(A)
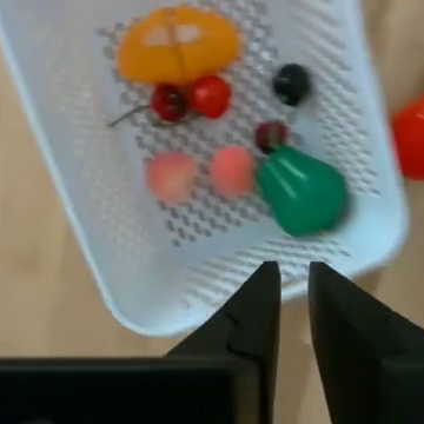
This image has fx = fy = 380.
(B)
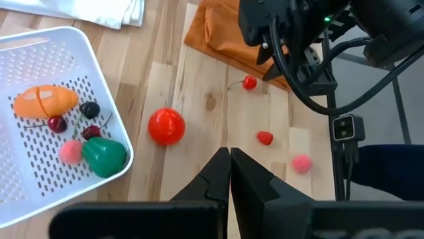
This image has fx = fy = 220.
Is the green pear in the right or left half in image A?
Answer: Right.
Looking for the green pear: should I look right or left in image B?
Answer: Left.
